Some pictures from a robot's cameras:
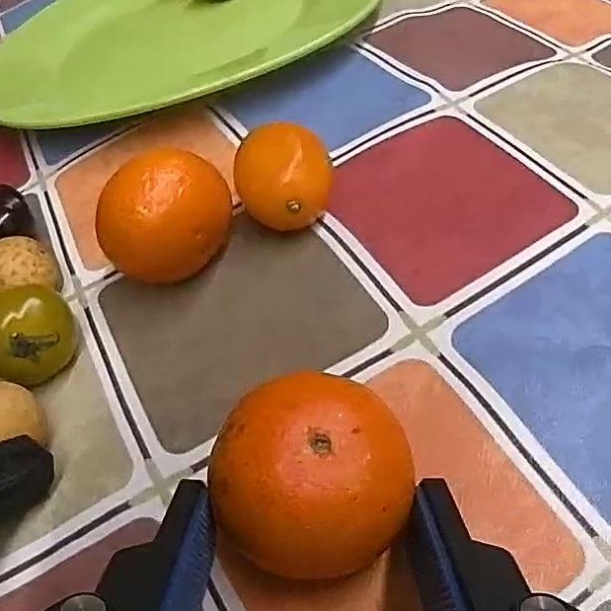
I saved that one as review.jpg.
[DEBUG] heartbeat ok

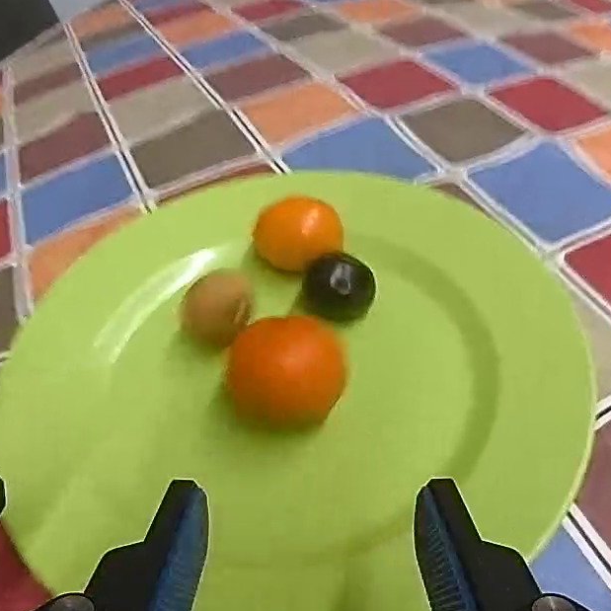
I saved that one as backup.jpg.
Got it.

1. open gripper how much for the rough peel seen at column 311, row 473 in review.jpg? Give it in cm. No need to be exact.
That'd be about 4 centimeters.
